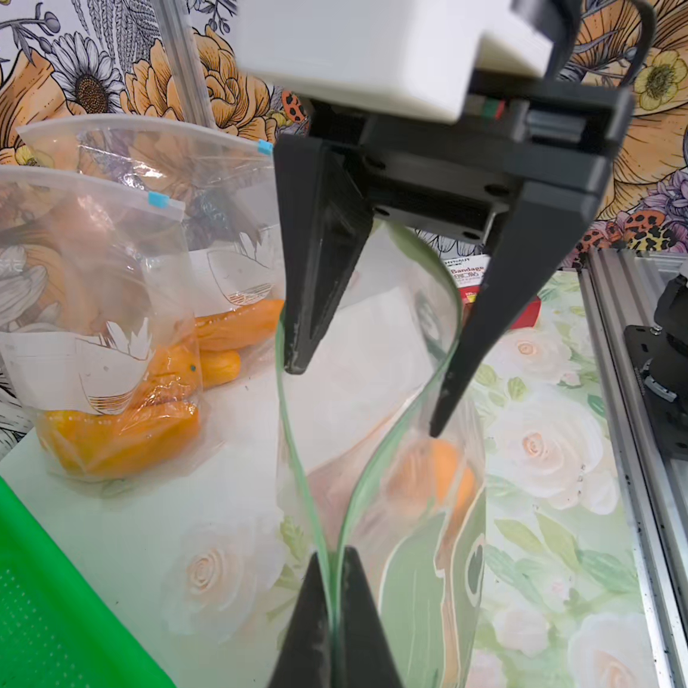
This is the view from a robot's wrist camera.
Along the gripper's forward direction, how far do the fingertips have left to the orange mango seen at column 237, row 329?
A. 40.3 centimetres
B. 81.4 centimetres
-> A. 40.3 centimetres
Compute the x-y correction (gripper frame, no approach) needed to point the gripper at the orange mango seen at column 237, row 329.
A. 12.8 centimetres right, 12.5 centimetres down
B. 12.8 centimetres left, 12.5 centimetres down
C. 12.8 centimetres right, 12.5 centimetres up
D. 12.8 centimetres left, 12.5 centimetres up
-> B. 12.8 centimetres left, 12.5 centimetres down
